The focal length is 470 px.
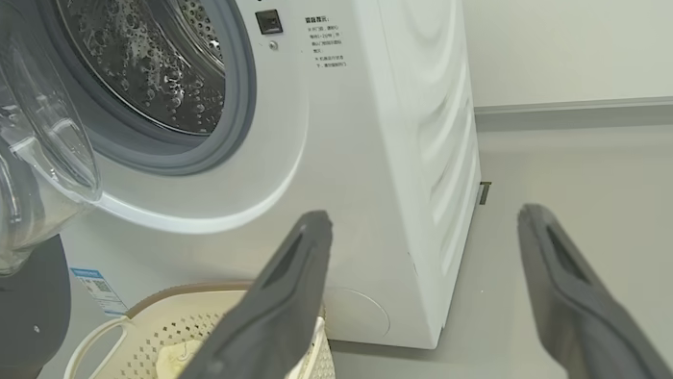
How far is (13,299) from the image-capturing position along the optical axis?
412mm

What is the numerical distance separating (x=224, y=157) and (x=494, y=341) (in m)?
0.428

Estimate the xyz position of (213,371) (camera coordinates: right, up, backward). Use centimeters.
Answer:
(-1.8, -2.7, -7.7)

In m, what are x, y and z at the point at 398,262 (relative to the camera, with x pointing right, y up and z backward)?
(0.072, -0.084, -0.552)

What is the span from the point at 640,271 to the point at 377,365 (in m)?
0.415

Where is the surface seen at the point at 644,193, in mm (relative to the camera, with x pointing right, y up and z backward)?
(563, -12, -795)

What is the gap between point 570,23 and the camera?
35.54 inches

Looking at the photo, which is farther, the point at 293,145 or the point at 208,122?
the point at 208,122

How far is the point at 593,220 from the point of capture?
2.558ft

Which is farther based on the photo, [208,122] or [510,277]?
[510,277]

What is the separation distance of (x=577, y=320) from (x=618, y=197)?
0.871 meters

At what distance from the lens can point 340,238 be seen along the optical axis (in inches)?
22.01

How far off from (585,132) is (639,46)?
0.222 meters

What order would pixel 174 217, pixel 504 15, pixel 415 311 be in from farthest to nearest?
pixel 504 15, pixel 174 217, pixel 415 311

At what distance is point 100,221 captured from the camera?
0.717 meters

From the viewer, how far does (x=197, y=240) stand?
66.5cm

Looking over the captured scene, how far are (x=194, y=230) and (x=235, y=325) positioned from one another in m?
0.592

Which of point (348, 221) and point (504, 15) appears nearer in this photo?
point (348, 221)

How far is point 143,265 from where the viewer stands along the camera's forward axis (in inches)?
29.40

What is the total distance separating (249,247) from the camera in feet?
2.083

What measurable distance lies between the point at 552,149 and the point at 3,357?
0.963 meters

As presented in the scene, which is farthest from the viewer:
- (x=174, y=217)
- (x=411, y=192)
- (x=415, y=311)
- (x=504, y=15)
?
(x=504, y=15)

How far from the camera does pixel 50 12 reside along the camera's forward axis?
573mm
